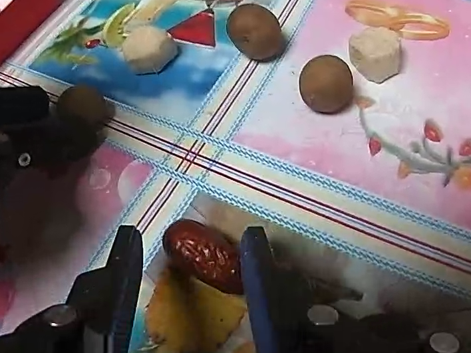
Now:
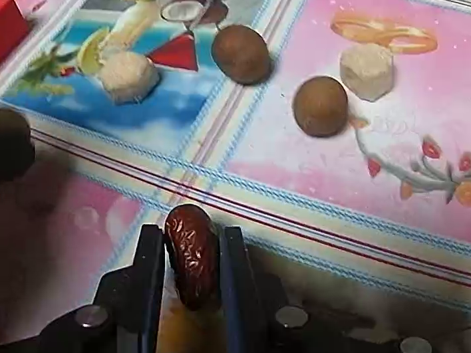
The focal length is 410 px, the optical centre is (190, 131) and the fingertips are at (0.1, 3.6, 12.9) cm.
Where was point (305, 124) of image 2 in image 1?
[310, 101]
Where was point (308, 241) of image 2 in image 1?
[305, 212]
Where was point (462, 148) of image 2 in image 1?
[464, 134]
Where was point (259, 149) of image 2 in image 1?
[266, 122]
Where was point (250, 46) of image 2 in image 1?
[263, 25]
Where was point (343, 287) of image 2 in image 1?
[334, 259]
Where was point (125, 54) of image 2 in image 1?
[147, 29]
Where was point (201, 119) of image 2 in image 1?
[214, 92]
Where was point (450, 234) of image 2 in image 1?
[444, 216]
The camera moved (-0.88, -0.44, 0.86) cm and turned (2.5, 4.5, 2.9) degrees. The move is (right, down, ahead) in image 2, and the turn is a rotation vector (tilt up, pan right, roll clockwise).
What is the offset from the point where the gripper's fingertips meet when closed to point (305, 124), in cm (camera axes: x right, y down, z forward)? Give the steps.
Match in image 1: (310, 101)
Lens distortion: small
With the camera's turn undone = (310, 101) rotated by (-2.5, -4.5, -2.9) degrees = (274, 114)
Disparity in x = 274 - 305 = -31 px
Pixels from centre = 274 - 190 = 84 px
Depth = (focal length × move right - pixels from centre × move ahead) / disparity = (410 × (-0.88) - 84 × 0.86) / (-31) = (-360.8 - 72.24) / (-31) = -433.04 / (-31) = 14.0 cm
Right of the camera = (x - centre x) × depth / focal length = (305 - 190) × 14.0 / 410 = 3.9 cm
Down from the camera = (y - centre y) × depth / focal length = (124 - 131) × 14.0 / 410 = -0.2 cm
Offset = (right, down, depth) - fingertips = (3.9, -0.2, 14.0) - (0.1, 3.6, 12.9) = (3.8, -3.8, 1.1) cm
Would closing now pinch that exact spot? no
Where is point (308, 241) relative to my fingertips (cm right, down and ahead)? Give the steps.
Match in image 1: (305, 212)
Lens distortion: small
With the camera's turn undone = (305, 212) rotated by (-2.5, -4.5, -2.9) degrees = (276, 224)
Disparity in x = 276 - 308 = -32 px
Pixels from centre = 276 - 190 = 86 px
Depth = (focal length × move right - pixels from centre × move ahead) / disparity = (410 × (-0.88) - 86 × 0.86) / (-32) = (-360.8 - 73.96) / (-32) = -434.76 / (-32) = 13.6 cm
Right of the camera ≈ 4.1 cm
Down from the camera ≈ 3.9 cm
Offset = (right, down, depth) - fingertips = (4.1, 3.9, 13.6) - (0.1, 3.6, 12.9) = (4.0, 0.3, 0.7) cm
Would closing now pinch that exact spot? maybe
